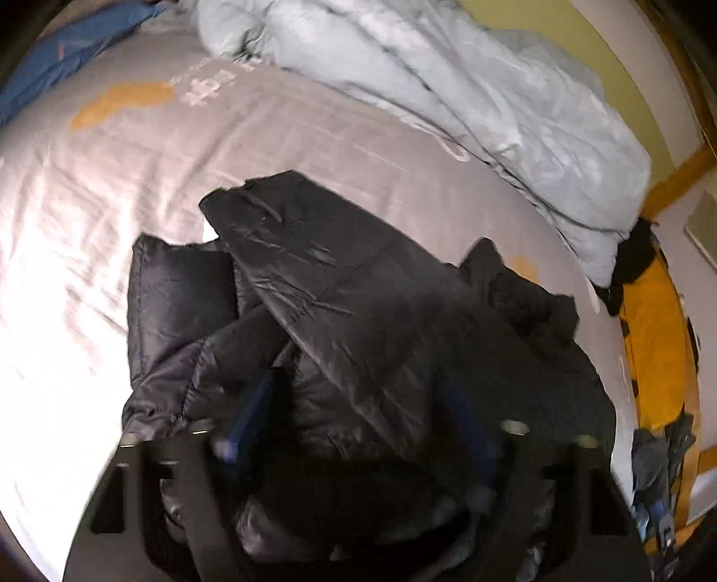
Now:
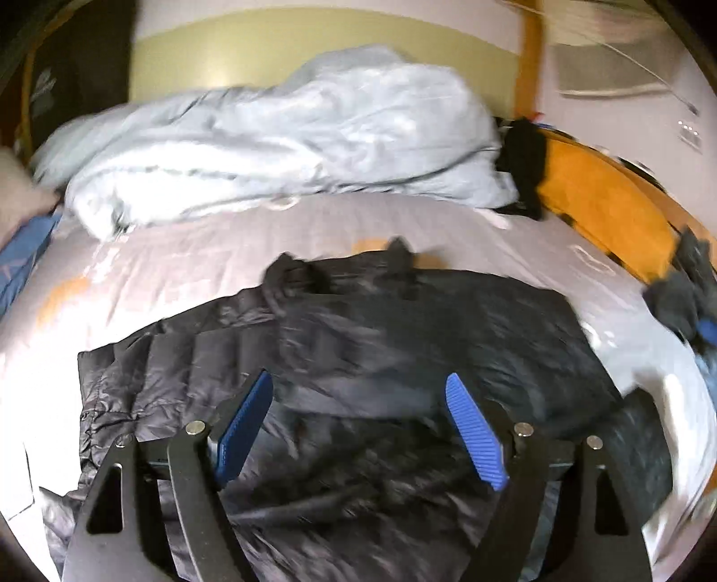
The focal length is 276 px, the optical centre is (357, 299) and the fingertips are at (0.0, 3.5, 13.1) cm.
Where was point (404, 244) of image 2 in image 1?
[575, 307]
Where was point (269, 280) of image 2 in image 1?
[485, 274]
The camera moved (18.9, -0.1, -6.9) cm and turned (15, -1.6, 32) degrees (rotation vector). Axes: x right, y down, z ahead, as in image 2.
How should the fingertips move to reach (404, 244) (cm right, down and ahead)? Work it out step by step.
Same point in image 1: (575, 307)
Lens distortion: too large to triangulate
Depth ~ 31.4 cm
Right of the camera ~ 5.5 cm
Down from the camera ~ -6.4 cm
Offset = (right, down, depth) - fingertips = (5.5, -6.4, 31.4) - (0.0, 3.5, 13.1) = (5.5, -9.9, 18.3) cm
Between the fingers? no
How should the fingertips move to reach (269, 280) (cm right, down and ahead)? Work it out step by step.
Same point in image 1: (485, 274)
Lens distortion: small
Without the rotation = (485, 274) rotated by (-15, 1.6, -32) degrees = (478, 277)
Parallax in x = 478 - 269 = 209 px
Pixels from centre = 478 - 357 = 121 px
Depth = (focal length * move right - pixels from centre * move ahead) / parallax = (276 * 18.9 - 121 * (-6.9)) / 209 = (5216.4 - (-834.9)) / 209 = 6051.3 / 209 = 29.0 cm
Right of the camera ~ -9.5 cm
Down from the camera ~ -2.1 cm
Offset = (right, down, depth) - fingertips = (-9.5, -2.1, 29.0) - (0.0, 3.5, 13.1) = (-9.5, -5.6, 15.9) cm
Between the fingers? no
